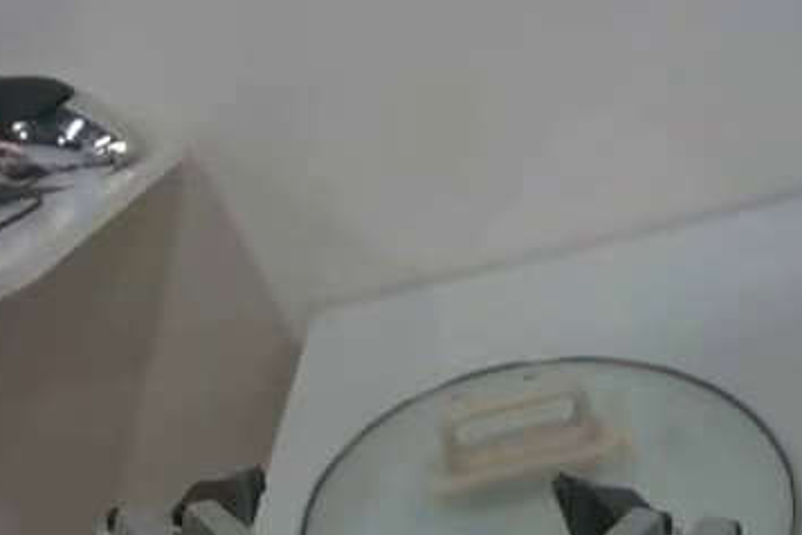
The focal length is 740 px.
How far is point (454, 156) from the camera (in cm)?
70.7
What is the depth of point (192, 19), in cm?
66.6
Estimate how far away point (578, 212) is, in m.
0.725
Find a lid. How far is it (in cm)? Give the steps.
Pixel: (436, 484)
Endpoints: (351, 443), (796, 492)
Apparent size = √((796 - 351)² + (492 - 443)²) = 448 px
Physical size ≈ 27.8 cm
Distance from the camera = focal length · physical size / apparent size = 740 · 27.8 / 448 = 45.9 cm
